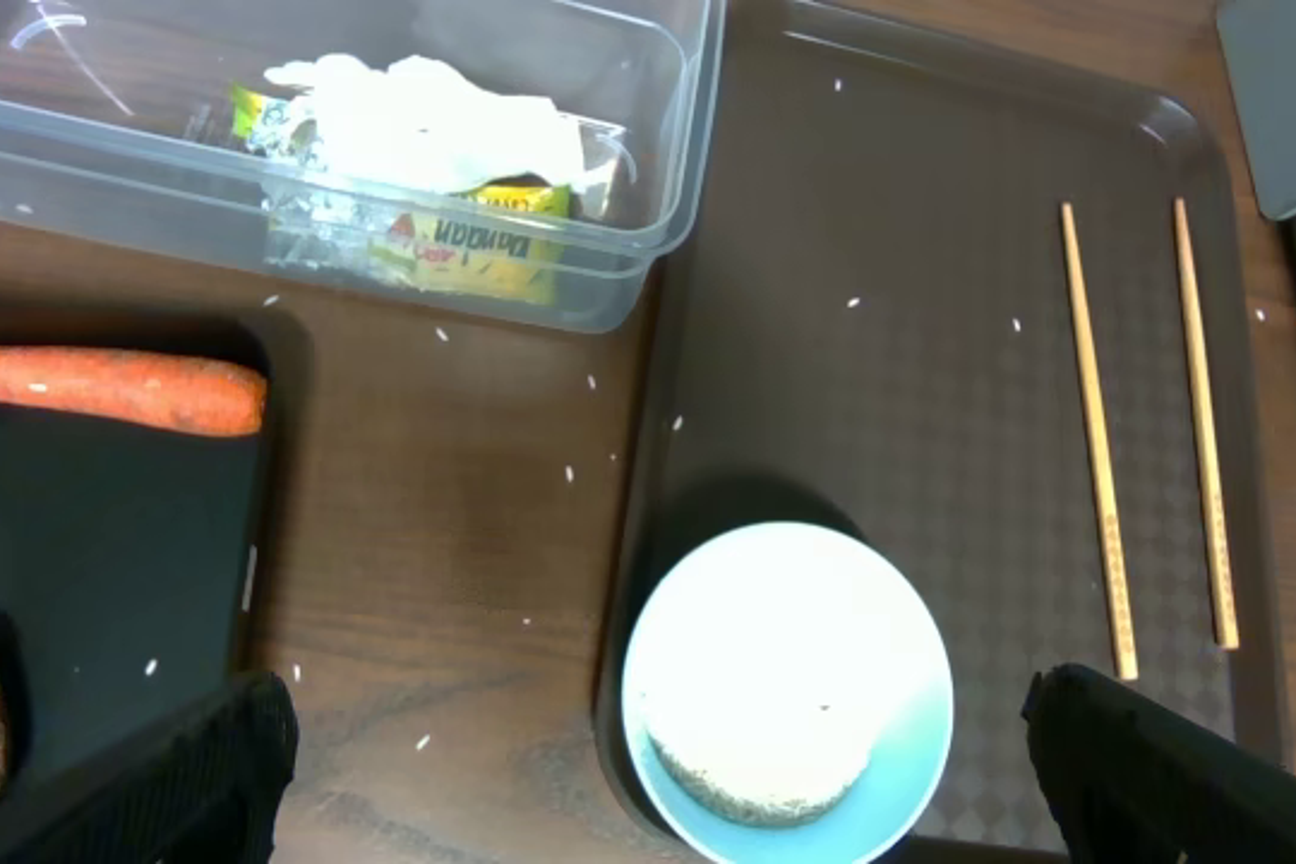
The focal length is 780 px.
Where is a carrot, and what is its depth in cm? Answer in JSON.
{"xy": [188, 394], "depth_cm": 28.1}
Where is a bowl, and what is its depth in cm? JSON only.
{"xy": [786, 625], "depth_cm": 30.7}
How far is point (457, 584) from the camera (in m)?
0.309
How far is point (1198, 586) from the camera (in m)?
0.362
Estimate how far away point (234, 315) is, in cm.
32.3
